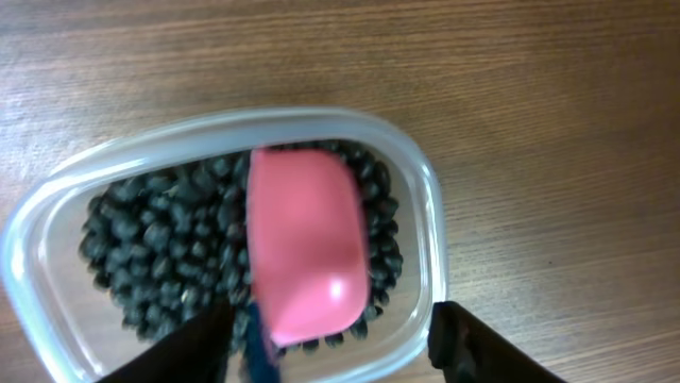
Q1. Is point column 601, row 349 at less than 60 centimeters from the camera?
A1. Yep

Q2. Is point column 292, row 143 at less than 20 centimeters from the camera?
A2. Yep

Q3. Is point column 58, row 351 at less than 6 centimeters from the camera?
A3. Nope

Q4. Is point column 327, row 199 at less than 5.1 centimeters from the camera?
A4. Nope

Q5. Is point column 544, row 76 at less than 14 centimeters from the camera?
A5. Nope

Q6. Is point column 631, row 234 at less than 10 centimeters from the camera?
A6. Nope

